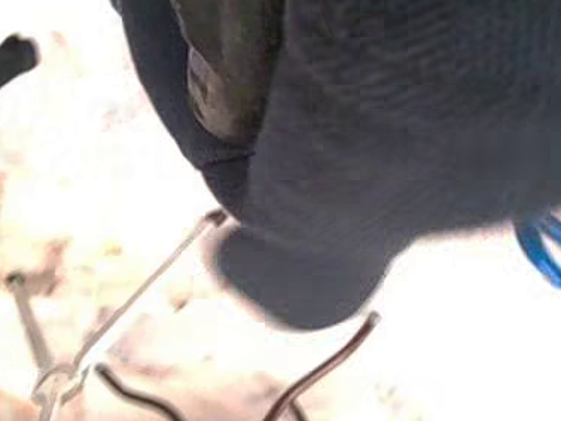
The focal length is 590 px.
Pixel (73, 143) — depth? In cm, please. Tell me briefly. The depth of pixel (73, 143) is 97.4 centimetres.
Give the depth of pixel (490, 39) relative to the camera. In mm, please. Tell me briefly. The camera is separated from pixel (490, 39) by 75 millimetres.
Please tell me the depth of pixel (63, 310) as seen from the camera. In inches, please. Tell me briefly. The distance from the camera to pixel (63, 310) is 47.9 inches.
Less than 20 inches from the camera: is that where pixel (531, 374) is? No
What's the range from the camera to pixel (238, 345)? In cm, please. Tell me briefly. The depth of pixel (238, 345) is 124.4 centimetres.
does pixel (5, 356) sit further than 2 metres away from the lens No
